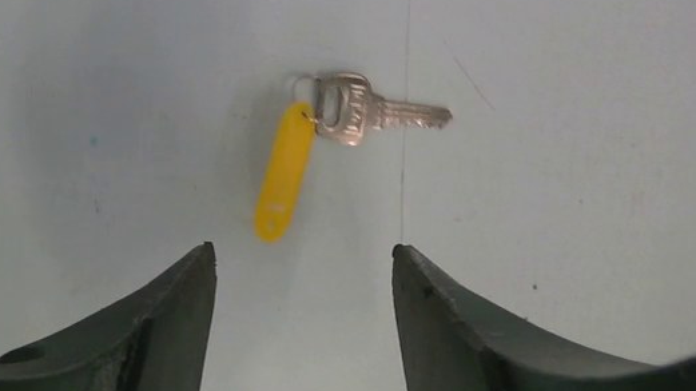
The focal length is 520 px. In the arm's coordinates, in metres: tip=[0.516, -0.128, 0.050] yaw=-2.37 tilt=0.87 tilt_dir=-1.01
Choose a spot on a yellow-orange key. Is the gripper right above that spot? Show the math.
Yellow-orange key: at (290, 154)
Where the gripper would land: (278, 244)
Error right in the picture ~ 0.002 m
Error up in the picture ~ 0.031 m
Picture right, in the arm's axes = (cos(yaw), sin(yaw)) = (cos(-2.37), sin(-2.37)) = (-0.717, -0.697)
Picture up, in the arm's axes = (-sin(yaw), cos(yaw)) = (0.697, -0.717)
Move = error right * picture right + error up * picture up = 0.002 * (-0.717, -0.697) + 0.031 * (0.697, -0.717) = (0.020, -0.024) m
Target = tip + move = (0.516, -0.128) + (0.020, -0.024) = (0.536, -0.152) m
Length of the move = sqrt(0.020**2 + (-0.024)**2) = 0.031 m
Lined up (within 0.02 m)? 0.031 >= 0.02, so no
